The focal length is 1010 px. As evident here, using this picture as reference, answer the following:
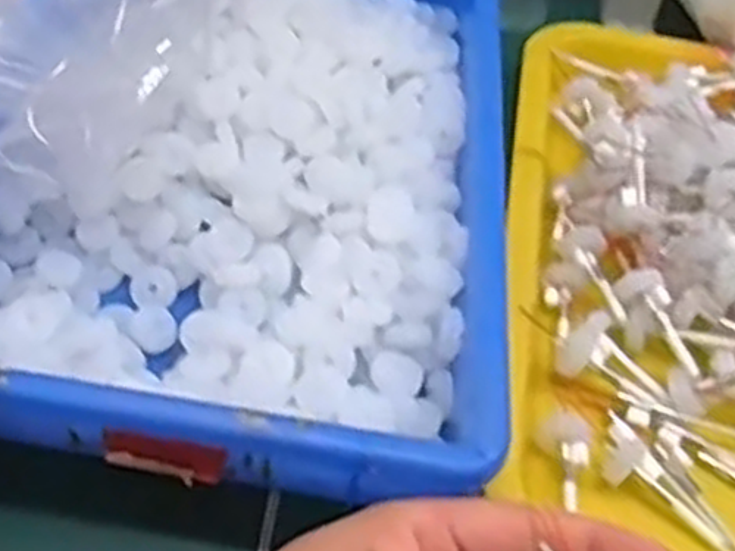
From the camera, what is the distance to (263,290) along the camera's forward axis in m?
0.447

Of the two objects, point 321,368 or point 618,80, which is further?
point 618,80

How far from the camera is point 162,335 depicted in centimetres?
43.7

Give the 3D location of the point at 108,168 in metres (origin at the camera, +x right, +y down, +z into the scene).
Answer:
(-0.123, -0.051, 0.467)

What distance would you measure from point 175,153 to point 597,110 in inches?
8.66

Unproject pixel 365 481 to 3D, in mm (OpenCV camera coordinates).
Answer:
(-2, 72, 377)

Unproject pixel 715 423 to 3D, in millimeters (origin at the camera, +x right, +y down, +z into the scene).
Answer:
(140, 59, 455)

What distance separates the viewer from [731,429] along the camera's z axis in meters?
0.453

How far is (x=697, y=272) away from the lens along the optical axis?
1.521ft

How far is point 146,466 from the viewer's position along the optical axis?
39.9 cm

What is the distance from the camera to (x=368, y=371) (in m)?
0.420

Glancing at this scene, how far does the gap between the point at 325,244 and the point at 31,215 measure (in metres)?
0.140

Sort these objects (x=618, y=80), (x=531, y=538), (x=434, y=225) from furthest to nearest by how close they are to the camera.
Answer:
(x=618, y=80) → (x=434, y=225) → (x=531, y=538)

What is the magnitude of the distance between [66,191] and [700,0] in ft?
1.203

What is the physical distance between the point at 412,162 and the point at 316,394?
0.132m

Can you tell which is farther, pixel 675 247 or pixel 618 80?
pixel 618 80

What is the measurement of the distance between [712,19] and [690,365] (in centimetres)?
23.1

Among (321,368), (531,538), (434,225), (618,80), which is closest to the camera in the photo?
(531,538)

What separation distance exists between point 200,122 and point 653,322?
22.2 centimetres

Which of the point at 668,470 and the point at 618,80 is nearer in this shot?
the point at 668,470

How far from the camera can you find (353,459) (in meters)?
0.361

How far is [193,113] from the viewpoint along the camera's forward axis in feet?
1.588

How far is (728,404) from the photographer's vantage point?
45.7 cm
